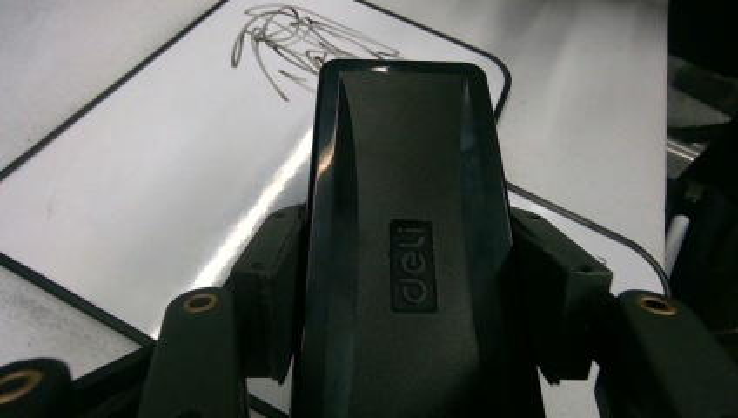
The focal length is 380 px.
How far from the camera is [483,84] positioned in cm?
9.7

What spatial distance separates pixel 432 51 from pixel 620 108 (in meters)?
0.113

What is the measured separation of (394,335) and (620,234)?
0.487 ft

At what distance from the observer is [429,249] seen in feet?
0.253

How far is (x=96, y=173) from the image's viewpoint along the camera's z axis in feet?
0.480

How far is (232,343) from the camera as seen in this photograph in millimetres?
53

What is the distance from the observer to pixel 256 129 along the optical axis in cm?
16.7

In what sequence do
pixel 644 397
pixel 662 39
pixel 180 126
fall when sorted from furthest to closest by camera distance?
pixel 662 39 > pixel 180 126 > pixel 644 397

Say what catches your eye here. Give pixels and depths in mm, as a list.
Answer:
- matte black eraser (404, 235): 78 mm
- scribbled whiteboard (131, 175): 148 mm

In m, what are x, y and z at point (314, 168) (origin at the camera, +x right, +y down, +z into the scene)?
(-0.012, -0.009, 0.085)

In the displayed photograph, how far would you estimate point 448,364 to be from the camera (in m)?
0.068

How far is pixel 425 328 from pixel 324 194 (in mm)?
34

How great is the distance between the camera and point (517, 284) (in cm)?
7.6

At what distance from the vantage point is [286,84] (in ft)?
0.597

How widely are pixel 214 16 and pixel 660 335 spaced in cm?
22.5

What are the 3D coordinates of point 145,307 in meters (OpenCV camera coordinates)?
(-0.075, 0.033, 0.125)

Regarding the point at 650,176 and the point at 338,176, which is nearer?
the point at 338,176

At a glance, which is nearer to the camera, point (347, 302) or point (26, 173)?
point (347, 302)
